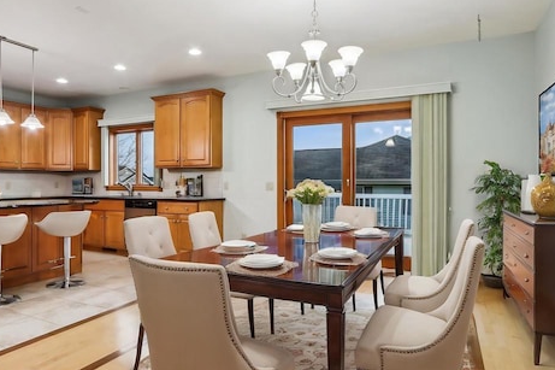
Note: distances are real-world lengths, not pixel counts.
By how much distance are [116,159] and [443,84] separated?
5244 millimetres

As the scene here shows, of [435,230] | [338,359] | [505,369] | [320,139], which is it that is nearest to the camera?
[338,359]

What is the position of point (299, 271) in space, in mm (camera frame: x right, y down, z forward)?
(94, 391, 1819)

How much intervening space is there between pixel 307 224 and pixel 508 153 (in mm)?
2848

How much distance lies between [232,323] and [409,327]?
1.02 metres

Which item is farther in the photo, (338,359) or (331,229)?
(331,229)

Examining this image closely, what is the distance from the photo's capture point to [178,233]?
5.41m

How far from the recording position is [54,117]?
21.6 feet

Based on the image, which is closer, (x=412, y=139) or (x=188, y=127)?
(x=412, y=139)

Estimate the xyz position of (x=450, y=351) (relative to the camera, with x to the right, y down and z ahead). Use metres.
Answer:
(0.69, 0.66, 1.64)

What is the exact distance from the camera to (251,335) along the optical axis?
2888 millimetres

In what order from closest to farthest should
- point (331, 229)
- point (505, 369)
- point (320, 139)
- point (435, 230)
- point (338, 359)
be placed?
point (338, 359)
point (505, 369)
point (331, 229)
point (435, 230)
point (320, 139)

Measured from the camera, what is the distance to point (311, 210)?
2580mm

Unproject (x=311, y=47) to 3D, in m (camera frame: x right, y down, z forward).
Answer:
(0.22, -0.92, 2.71)

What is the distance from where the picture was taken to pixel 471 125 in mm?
4446

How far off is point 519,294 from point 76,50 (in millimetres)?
4862

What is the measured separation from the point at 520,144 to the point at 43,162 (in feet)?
22.3

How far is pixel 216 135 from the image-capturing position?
5579 mm

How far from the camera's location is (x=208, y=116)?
17.9 feet

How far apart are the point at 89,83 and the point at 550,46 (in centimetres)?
574

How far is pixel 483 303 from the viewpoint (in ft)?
12.5

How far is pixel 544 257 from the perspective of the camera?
2.55 meters

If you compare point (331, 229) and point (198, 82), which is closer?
point (331, 229)
